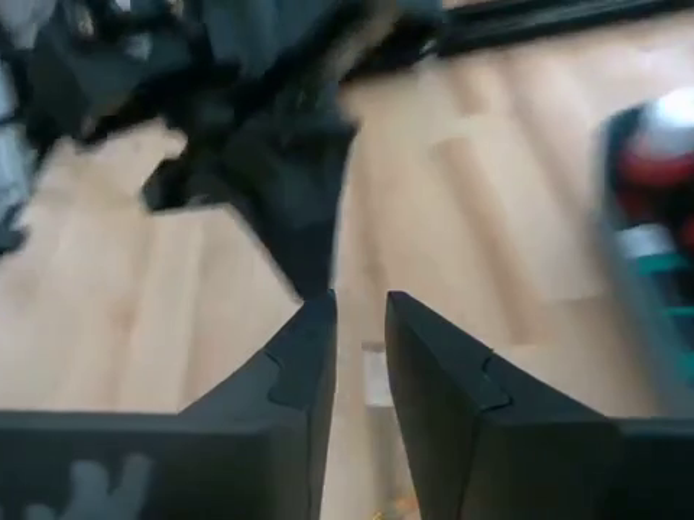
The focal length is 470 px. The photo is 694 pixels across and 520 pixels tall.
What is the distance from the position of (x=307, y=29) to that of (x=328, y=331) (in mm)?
105

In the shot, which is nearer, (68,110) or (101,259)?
(68,110)

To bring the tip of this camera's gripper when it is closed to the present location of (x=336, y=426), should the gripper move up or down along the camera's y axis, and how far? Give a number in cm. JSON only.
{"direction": "down", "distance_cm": 7.7}

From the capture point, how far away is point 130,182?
0.44 meters

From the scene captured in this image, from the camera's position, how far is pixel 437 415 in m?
0.07

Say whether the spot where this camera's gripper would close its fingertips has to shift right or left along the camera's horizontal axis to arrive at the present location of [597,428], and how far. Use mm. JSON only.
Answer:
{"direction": "right", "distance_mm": 16}

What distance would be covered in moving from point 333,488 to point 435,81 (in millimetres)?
386

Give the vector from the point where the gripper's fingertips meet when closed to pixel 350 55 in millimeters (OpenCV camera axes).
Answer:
(-4, -91, 55)

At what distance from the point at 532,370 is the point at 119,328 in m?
0.28

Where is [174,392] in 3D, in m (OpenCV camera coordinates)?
(-0.112, 0.086, 0.296)

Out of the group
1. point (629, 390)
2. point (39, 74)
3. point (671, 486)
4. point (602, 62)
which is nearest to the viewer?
point (671, 486)

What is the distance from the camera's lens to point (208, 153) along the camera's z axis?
7.98 inches

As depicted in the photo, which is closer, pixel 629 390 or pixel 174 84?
pixel 174 84

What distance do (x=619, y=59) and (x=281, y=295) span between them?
387 millimetres

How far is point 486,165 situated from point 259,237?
0.24 meters

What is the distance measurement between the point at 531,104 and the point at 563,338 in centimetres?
23.8

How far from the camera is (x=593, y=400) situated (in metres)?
0.26

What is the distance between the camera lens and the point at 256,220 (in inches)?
8.11

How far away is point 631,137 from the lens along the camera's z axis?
0.882 feet

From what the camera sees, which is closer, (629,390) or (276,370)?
(276,370)

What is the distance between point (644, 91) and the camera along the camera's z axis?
41.5 centimetres

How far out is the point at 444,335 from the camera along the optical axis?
0.08 m

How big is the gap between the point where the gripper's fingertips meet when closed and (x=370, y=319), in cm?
20.3

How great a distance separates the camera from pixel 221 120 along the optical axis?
0.627 ft

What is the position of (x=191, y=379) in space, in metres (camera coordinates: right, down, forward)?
(-0.102, 0.078, 0.301)

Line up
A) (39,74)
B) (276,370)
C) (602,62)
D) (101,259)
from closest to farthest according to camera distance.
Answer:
(276,370) < (39,74) < (101,259) < (602,62)

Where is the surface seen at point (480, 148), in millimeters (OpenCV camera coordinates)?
(112, -94, 400)
